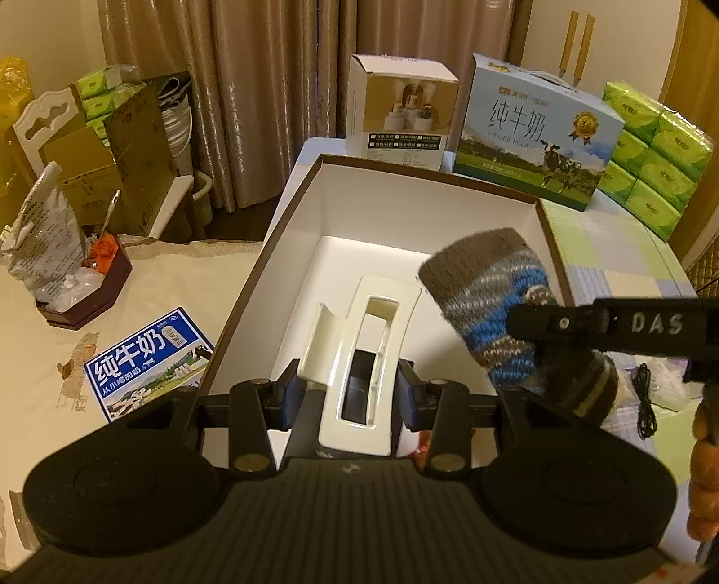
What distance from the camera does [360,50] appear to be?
108.5cm

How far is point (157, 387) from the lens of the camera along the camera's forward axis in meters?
0.443

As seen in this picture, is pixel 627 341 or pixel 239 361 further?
pixel 239 361

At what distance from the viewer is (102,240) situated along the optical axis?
2.307 feet

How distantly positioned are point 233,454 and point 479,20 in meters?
1.512

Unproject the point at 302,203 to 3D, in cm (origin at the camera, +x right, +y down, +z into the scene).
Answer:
(-4.6, -7.7, 30.4)

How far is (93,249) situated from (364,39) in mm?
1187

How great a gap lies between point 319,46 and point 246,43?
310 mm

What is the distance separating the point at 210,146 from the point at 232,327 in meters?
1.433

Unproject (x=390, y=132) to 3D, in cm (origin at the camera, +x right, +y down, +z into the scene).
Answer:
(5.4, -21.4, 43.3)

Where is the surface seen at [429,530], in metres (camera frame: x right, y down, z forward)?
(0.012, 0.038, 0.041)

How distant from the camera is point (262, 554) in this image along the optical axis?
0.036m

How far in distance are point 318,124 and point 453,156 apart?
0.961m

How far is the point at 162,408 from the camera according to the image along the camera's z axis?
76mm

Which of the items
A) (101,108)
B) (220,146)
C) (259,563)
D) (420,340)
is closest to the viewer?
(259,563)

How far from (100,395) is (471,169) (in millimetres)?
725

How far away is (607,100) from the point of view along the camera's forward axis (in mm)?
448

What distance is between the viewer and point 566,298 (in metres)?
0.232

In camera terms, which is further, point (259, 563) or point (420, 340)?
point (420, 340)

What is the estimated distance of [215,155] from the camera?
136.8 centimetres

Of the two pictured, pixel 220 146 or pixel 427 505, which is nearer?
pixel 427 505

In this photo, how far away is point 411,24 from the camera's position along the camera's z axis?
98.0 centimetres

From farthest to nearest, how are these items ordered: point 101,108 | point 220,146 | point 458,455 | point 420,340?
point 220,146, point 101,108, point 420,340, point 458,455
